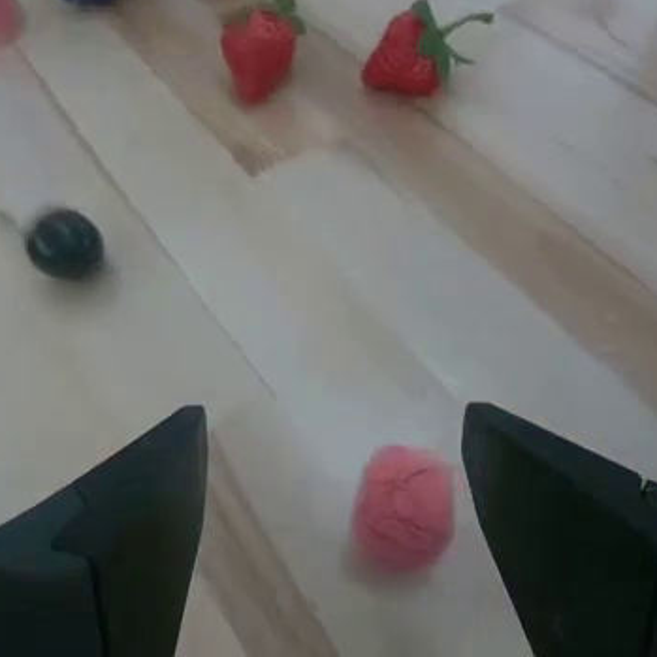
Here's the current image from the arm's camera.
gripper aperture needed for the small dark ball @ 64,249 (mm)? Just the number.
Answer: 24
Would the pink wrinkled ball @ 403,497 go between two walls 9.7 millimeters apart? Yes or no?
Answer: No.
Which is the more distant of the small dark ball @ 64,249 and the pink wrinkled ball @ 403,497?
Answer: small dark ball
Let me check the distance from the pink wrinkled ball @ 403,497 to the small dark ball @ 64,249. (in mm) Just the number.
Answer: 132
